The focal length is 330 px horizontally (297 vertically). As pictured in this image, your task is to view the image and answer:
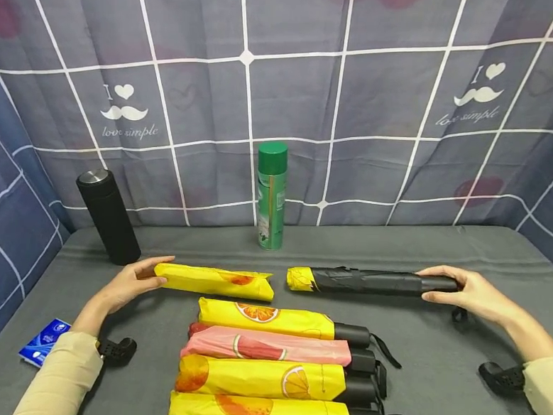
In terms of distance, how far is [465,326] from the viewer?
0.583 metres

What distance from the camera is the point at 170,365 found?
48.5 cm

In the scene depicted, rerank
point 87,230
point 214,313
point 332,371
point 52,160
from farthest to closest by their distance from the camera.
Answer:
point 87,230 > point 52,160 > point 214,313 > point 332,371

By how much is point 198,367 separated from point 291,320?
15.9 cm

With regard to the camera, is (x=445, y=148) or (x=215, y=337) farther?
(x=445, y=148)

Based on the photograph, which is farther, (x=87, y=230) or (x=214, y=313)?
(x=87, y=230)

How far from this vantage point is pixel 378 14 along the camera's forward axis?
51.9 cm

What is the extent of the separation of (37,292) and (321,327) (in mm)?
531

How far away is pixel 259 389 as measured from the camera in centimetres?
42.7

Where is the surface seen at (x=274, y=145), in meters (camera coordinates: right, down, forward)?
(-0.004, -0.118, 0.568)

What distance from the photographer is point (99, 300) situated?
1.532 feet

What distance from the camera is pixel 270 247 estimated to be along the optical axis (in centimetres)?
69.3

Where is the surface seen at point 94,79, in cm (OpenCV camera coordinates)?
(-31.3, -24.7, 52.6)

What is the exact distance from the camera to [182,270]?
0.542 metres

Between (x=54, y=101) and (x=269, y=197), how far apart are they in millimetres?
437

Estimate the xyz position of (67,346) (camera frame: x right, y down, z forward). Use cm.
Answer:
(-27.7, 20.6, 39.8)

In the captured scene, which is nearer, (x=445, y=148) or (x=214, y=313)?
(x=214, y=313)

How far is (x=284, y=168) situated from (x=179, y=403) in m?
0.418

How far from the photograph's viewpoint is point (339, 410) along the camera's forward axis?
416mm

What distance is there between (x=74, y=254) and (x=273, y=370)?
0.506 m

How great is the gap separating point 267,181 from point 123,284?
1.018ft

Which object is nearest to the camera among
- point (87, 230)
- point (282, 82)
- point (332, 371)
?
point (332, 371)

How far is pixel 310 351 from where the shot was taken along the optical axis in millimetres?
472
